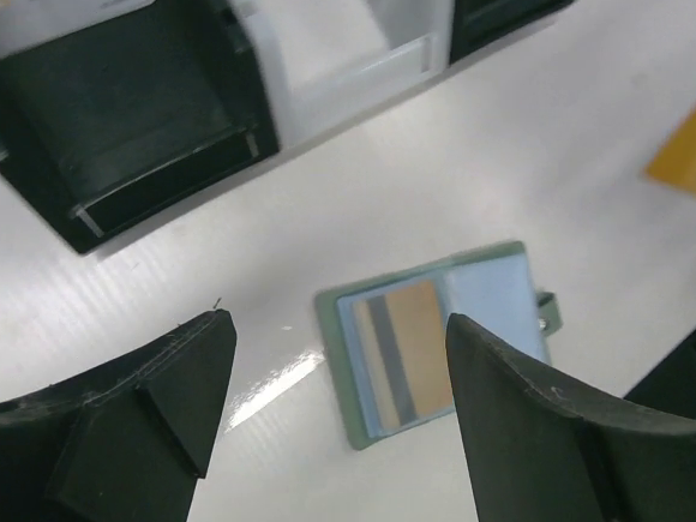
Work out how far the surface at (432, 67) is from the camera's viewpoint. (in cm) About 28.9 centimetres.
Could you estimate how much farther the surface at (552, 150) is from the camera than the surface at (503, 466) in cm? About 26.6 centimetres.
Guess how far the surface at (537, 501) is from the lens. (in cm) About 7.3 centimetres.
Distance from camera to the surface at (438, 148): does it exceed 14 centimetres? Yep.
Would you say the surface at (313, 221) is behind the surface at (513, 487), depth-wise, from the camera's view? Yep.
